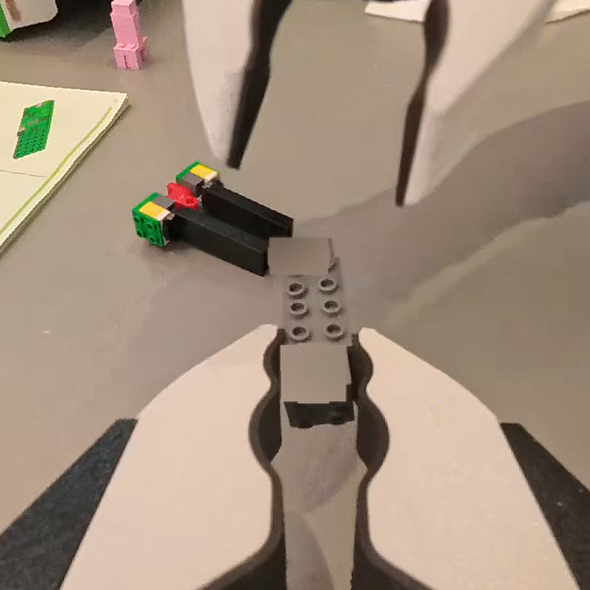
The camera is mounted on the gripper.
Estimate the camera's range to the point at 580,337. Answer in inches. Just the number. 9.2
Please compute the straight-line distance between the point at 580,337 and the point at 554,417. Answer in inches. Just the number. 2.0
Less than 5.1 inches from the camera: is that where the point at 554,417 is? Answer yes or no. No
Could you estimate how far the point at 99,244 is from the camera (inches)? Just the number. 10.9
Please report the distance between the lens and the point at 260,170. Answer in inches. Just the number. 12.8
